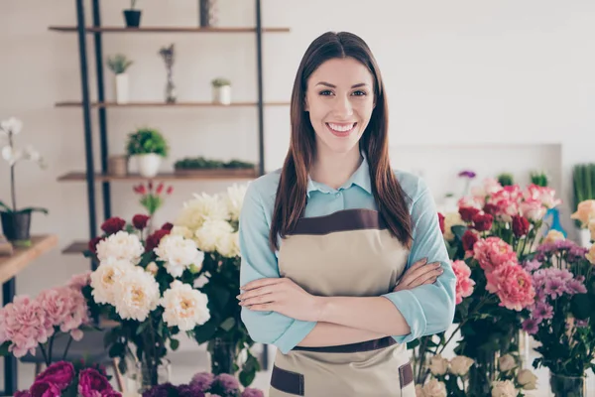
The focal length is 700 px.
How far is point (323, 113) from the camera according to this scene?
58.1 inches

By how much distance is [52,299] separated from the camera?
1.64 metres

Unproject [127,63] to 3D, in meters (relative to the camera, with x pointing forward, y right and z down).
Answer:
(4.21, -1.02, -0.81)

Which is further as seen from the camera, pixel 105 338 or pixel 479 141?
pixel 479 141

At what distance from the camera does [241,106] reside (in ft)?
14.4

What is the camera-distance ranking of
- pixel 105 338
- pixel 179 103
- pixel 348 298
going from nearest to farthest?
pixel 348 298, pixel 105 338, pixel 179 103

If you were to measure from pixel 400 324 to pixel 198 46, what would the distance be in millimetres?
3289

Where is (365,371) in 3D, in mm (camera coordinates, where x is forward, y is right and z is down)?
(1432, 139, 353)

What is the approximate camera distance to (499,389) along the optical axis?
168 centimetres

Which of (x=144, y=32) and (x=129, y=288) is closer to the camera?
(x=129, y=288)

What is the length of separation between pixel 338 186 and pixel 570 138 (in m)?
3.44

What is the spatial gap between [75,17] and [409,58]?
210 centimetres

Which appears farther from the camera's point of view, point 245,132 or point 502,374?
point 245,132

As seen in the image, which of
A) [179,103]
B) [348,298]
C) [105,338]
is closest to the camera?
[348,298]

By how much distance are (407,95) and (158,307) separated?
10.2 feet

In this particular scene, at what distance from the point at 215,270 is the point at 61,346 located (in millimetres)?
1378

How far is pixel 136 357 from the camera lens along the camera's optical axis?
1.75 m

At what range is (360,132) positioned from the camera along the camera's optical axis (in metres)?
1.51

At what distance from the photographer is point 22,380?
394 cm

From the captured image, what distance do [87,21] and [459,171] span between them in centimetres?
256

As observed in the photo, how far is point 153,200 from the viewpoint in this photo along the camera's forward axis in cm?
414

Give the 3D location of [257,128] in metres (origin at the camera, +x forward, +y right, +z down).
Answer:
(4.43, -0.25, -0.44)

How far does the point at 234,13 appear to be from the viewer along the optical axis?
4.36m
